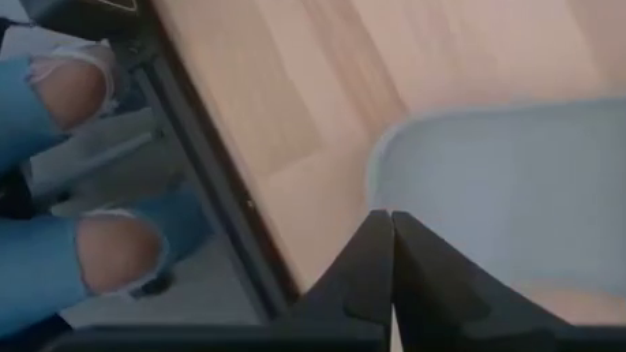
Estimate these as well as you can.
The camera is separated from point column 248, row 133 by 250 millimetres.
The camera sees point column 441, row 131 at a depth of 225 millimetres.
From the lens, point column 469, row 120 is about 221 millimetres away.
